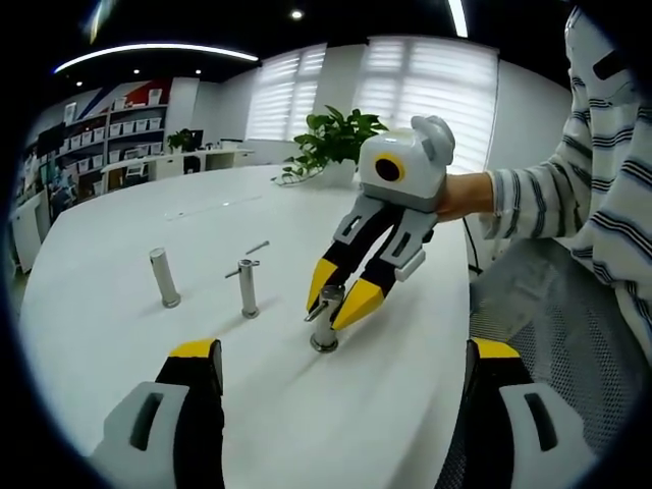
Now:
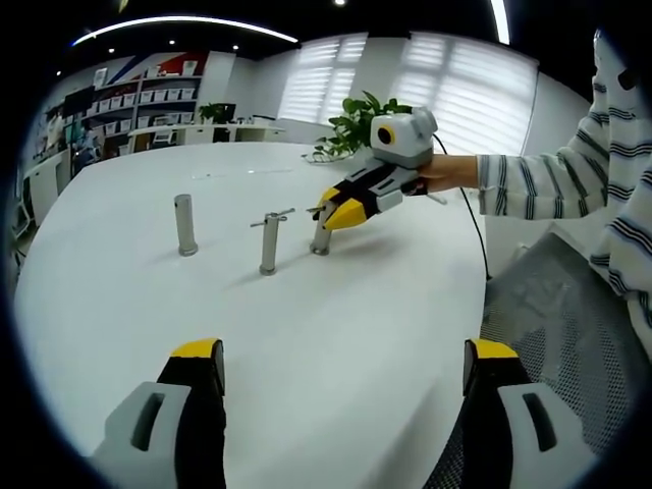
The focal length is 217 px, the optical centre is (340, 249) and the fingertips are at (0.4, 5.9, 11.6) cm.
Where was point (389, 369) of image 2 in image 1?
[385, 392]
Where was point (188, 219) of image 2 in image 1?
[166, 273]
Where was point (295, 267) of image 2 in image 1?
[277, 306]
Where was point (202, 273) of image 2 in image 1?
[186, 323]
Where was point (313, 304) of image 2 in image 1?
[298, 341]
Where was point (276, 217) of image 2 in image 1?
[249, 264]
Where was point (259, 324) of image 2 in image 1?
[250, 369]
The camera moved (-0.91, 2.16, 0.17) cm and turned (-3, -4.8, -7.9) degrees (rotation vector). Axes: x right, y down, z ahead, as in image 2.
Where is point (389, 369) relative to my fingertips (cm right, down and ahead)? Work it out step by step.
Match in image 1: (385, 392)
Lens distortion: too large to triangulate
Estimated depth ≈ 15.4 cm
Right of the camera ≈ 4.0 cm
Down from the camera ≈ 9.8 cm
From the fingertips = (right, down, depth) - fingertips = (4.0, 9.8, 15.4) - (0.4, 5.9, 11.6) = (3.6, 3.9, 3.8) cm
Between the fingers? no
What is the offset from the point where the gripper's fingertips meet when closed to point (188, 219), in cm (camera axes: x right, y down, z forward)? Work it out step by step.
Match in image 1: (166, 273)
Lens distortion: too large to triangulate
Estimated depth ≈ 18.4 cm
Right of the camera ≈ -15.8 cm
Down from the camera ≈ -3.1 cm
From the fingertips = (right, down, depth) - fingertips = (-15.8, -3.1, 18.4) - (0.4, 5.9, 11.6) = (-16.2, -9.0, 6.8) cm
Between the fingers? no
